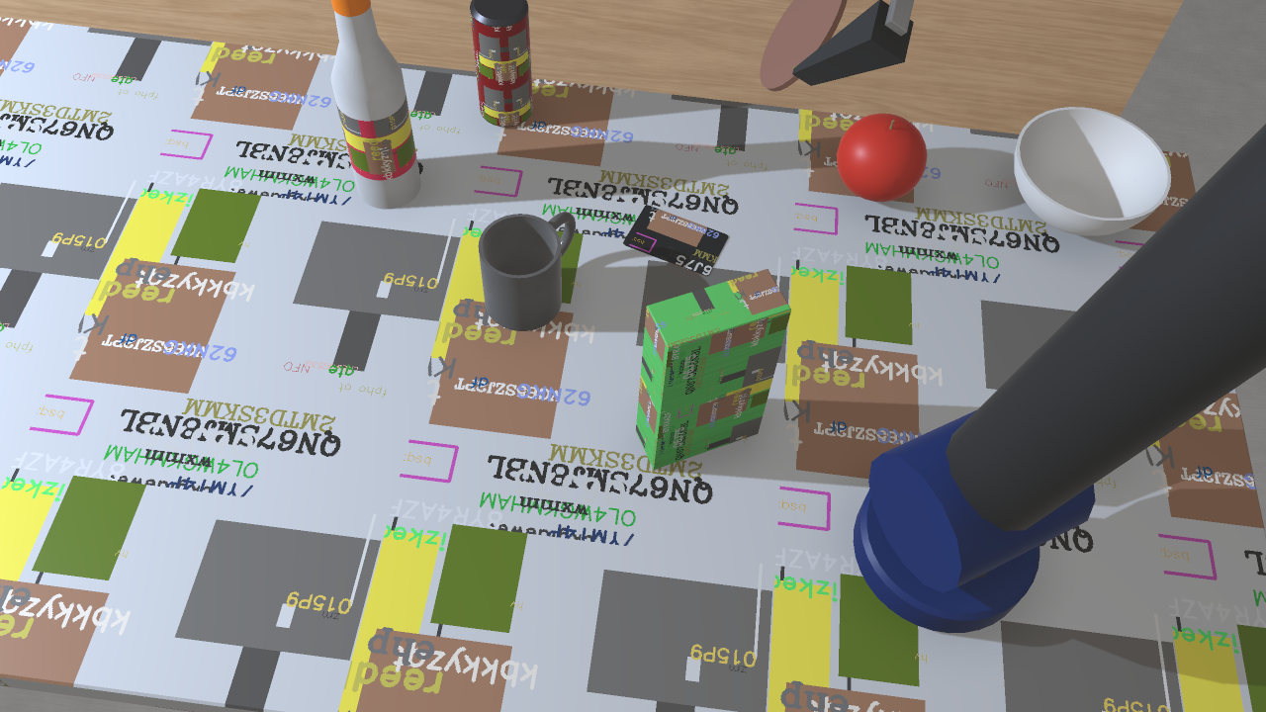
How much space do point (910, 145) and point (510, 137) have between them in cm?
38.5

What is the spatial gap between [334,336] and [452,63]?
572 millimetres

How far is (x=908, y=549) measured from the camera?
81.2 cm

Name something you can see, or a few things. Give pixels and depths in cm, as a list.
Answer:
- mug (524, 255): 100.9 cm
- bowl (1089, 171): 111.2 cm

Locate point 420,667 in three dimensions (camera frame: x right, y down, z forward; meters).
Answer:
(-0.155, 0.228, 0.827)

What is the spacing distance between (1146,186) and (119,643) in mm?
971

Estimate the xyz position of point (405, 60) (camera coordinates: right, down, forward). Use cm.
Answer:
(-28.9, -37.5, 143.6)

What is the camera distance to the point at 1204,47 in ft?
7.955

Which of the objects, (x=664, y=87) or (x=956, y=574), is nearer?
(x=956, y=574)

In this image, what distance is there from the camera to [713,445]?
3.048ft

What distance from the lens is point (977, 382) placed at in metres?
0.983

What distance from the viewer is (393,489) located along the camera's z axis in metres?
0.904

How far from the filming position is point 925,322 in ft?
3.331

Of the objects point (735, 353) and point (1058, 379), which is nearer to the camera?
point (1058, 379)

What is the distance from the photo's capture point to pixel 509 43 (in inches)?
40.69

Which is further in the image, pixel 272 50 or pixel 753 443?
pixel 272 50

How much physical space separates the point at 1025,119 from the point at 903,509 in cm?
77.6

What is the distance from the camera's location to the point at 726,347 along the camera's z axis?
2.634 ft
